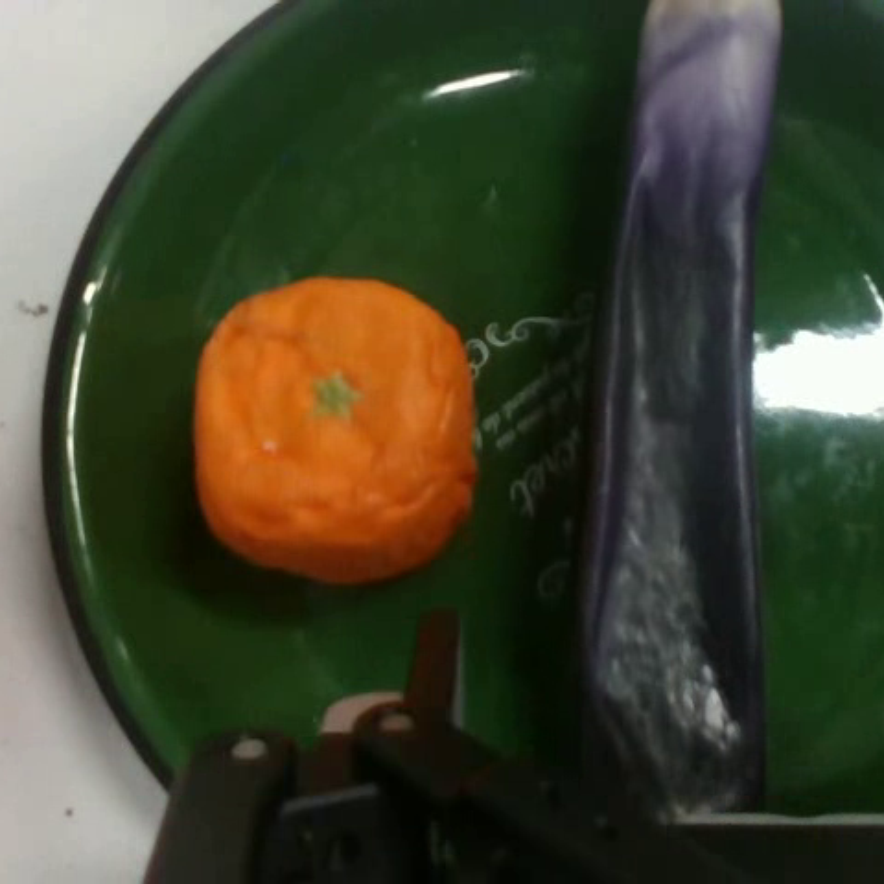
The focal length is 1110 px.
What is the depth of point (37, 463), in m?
0.25
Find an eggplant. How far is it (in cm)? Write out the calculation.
Pixel: (669, 544)
Opposite edges: (593, 407), (751, 411)
Size in the image = √((751 - 593)² + (411 - 407)²) = 158 px
Physical size ≈ 3.1 cm
Distance from the camera = focal length × physical size / size in the image = 1110 × 3.1 / 158 = 21.8 cm
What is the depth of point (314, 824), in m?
0.12
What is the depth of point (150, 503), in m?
0.23
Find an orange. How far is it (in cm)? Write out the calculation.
Pixel: (337, 470)
Opposite edges: (335, 279), (335, 582)
Size in the image = 582 - 279 = 303 px
Physical size ≈ 5.9 cm
Distance from the camera = focal length × physical size / size in the image = 1110 × 5.9 / 303 = 21.6 cm
